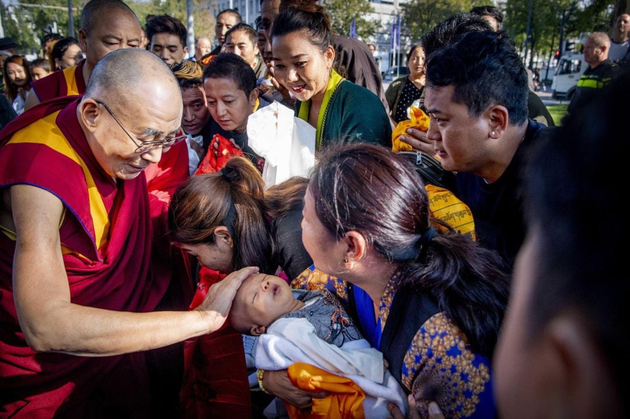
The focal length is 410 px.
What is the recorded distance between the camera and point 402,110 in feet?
15.3

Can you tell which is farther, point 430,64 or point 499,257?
point 430,64

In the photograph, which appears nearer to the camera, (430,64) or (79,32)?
(430,64)

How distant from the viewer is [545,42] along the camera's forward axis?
3234 cm

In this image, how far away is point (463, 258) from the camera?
4.75 ft

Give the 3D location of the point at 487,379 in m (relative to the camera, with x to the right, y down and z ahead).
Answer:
(0.53, 0.52, 1.27)

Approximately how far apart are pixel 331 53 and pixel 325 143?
2.08 feet

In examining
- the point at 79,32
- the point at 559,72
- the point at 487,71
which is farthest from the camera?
the point at 559,72

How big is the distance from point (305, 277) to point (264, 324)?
0.32 m

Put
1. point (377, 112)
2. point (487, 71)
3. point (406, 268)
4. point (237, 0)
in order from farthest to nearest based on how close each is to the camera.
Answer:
point (237, 0), point (377, 112), point (487, 71), point (406, 268)

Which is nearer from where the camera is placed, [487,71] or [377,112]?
[487,71]

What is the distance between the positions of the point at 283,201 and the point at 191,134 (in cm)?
160

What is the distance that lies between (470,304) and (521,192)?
666mm

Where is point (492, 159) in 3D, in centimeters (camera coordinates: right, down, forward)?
(84, -24, 196)

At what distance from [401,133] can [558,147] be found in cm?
182

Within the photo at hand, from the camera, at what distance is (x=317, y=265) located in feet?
5.41

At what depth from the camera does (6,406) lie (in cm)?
173

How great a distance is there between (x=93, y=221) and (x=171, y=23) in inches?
137

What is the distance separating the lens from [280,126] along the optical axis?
8.92ft

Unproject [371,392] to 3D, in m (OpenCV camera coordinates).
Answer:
(0.21, 0.67, 1.51)

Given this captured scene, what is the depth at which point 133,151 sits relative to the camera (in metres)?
1.74

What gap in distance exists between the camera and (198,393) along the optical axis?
2240mm

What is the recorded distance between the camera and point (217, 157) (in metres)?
3.04
